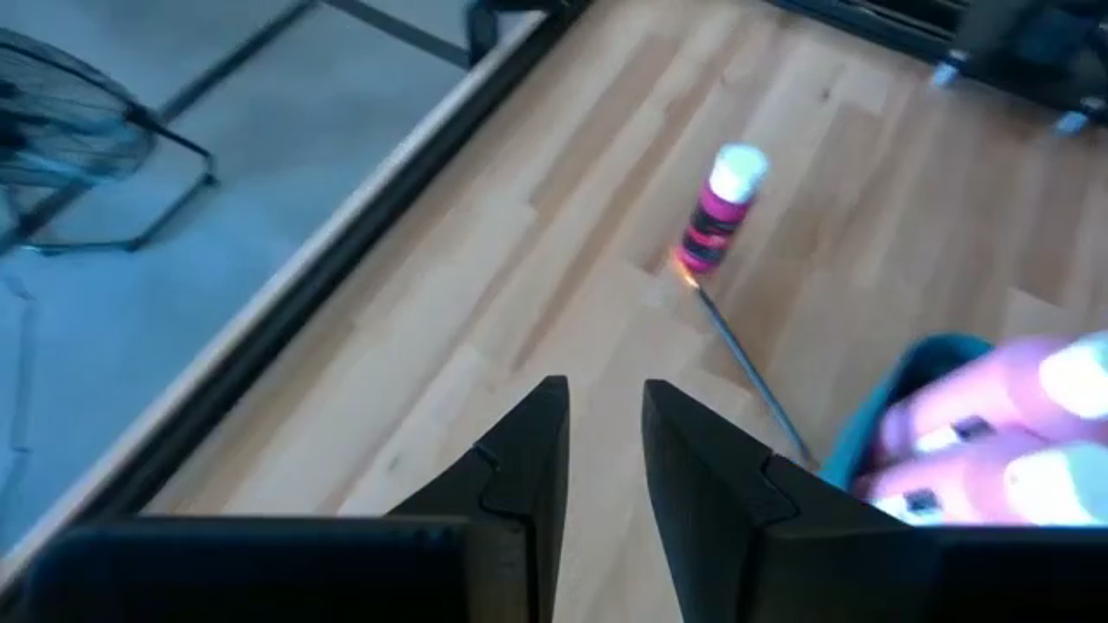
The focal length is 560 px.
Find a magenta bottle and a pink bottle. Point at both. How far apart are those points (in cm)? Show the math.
Magenta bottle: at (729, 191), depth ≈ 32.5 cm
Pink bottle: at (1032, 388), depth ≈ 21.4 cm
Difference across the image ≈ 13.1 cm
Depth difference = 32.5 − 21.4 = 11.1 cm
Distance = √(difference across the image² + depth difference²) = √(13.1² + 11.1²) = 17.2 cm
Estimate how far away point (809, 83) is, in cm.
48.8
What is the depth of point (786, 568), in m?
0.053
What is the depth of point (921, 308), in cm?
39.1
